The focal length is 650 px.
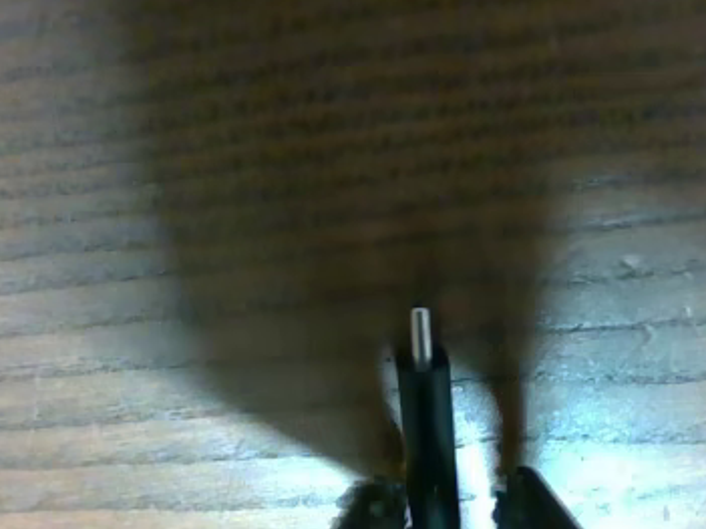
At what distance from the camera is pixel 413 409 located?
89mm

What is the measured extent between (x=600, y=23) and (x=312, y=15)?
0.031m

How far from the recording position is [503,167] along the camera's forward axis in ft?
0.252

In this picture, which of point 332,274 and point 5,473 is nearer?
point 332,274

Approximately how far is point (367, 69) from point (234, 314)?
0.037 metres

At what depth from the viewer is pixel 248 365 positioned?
9.3 centimetres

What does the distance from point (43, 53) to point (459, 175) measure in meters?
0.049

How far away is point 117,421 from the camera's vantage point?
100 millimetres

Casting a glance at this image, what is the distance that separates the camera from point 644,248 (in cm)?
7.8

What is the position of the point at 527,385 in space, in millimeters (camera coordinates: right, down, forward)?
(25, 17, 89)

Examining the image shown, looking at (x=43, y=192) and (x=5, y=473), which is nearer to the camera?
(x=43, y=192)

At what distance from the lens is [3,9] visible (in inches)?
3.00

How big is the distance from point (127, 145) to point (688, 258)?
7.0 centimetres

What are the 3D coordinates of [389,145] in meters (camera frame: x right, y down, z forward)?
(0.004, -0.014, 0.078)

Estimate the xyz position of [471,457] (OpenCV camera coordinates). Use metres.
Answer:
(0.018, 0.029, 0.095)

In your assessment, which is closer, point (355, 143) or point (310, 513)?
point (355, 143)

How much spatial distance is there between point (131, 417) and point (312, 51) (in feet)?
0.195

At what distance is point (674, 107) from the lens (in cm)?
7.1

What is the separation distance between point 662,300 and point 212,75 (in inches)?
2.43

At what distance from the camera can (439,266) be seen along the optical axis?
0.273 ft

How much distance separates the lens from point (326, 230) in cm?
8.3
